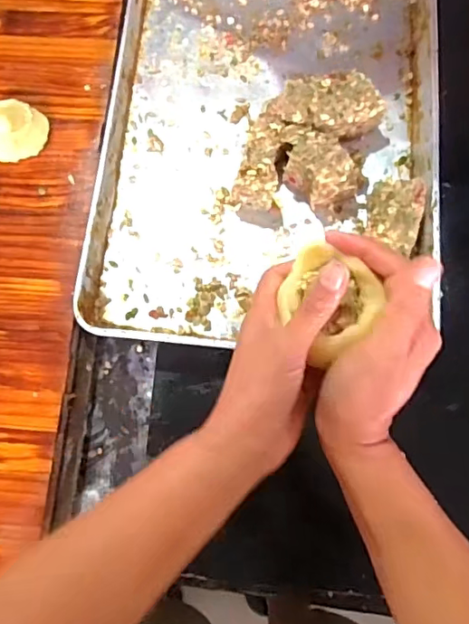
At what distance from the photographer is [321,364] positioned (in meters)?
0.340

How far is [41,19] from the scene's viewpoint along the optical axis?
2.301ft

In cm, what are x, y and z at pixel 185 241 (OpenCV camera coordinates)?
(-6.2, -8.9, 66.5)

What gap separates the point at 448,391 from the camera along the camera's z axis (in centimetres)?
63.8

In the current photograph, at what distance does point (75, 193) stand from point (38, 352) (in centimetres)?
19.7

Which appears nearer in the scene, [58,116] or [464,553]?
[464,553]

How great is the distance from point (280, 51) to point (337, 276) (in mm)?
539

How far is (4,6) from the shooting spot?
0.702 metres

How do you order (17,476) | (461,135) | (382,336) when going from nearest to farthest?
(382,336) → (17,476) → (461,135)

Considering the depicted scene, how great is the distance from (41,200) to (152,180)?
0.460 ft

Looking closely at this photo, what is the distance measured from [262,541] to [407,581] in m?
0.298

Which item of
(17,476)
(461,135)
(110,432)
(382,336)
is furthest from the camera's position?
(461,135)

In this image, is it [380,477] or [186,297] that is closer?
[380,477]

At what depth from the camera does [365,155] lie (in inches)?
27.65

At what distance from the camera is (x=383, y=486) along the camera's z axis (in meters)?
0.334

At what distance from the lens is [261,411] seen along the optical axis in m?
0.313

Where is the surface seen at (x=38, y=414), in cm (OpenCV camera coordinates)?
(-21.3, 11.1, 57.9)

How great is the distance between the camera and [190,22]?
739 millimetres

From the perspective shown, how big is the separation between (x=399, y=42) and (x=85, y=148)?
452mm

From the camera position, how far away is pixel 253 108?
28.12 inches

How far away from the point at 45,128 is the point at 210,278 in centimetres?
28.1

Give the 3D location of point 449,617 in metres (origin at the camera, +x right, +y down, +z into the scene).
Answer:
(0.121, 0.173, 0.322)
